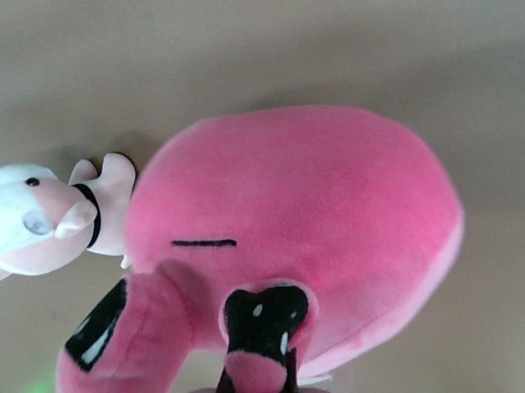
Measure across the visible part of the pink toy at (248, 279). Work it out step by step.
True size ≈ 13.1 cm
Opposite edges: (127, 225), (383, 341)
Size in the image = √((383 − 127)² + (341 − 225)²) = 281 px
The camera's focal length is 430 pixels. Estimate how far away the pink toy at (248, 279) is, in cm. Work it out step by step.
Depth = focal length × true size ÷ size in the image = 430 × 13.1 ÷ 281 = 20.0 cm
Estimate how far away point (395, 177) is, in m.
0.209
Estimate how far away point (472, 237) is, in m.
0.444
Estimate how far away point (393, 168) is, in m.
0.214
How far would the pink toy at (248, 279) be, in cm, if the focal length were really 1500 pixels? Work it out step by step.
Depth = focal length × true size ÷ size in the image = 1500 × 13.1 ÷ 281 = 69.9 cm
